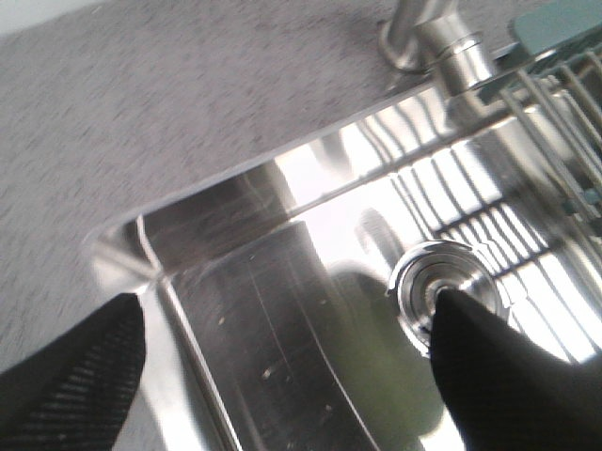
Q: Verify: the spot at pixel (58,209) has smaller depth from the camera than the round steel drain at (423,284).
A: yes
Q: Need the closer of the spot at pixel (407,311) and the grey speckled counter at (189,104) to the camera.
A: grey speckled counter at (189,104)
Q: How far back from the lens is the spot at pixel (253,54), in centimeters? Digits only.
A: 37.8
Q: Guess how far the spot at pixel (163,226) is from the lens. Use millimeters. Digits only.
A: 332
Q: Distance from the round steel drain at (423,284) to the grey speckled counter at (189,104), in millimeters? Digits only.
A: 313
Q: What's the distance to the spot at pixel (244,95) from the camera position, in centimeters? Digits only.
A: 36.6
